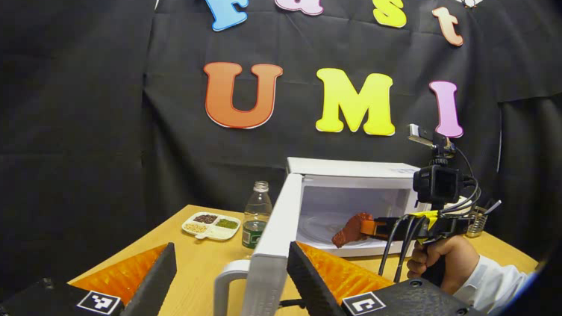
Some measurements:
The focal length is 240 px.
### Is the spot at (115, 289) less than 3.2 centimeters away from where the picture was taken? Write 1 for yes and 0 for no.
0

